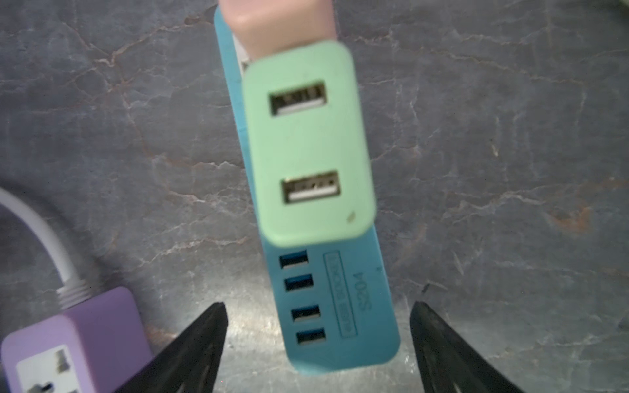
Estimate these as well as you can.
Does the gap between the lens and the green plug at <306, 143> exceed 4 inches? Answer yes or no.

no

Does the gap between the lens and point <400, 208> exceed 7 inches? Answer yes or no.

no

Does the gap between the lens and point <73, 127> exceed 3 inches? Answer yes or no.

yes

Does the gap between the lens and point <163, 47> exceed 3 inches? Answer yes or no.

yes

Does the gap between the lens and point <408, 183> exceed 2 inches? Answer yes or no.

yes

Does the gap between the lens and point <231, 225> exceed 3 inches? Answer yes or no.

yes

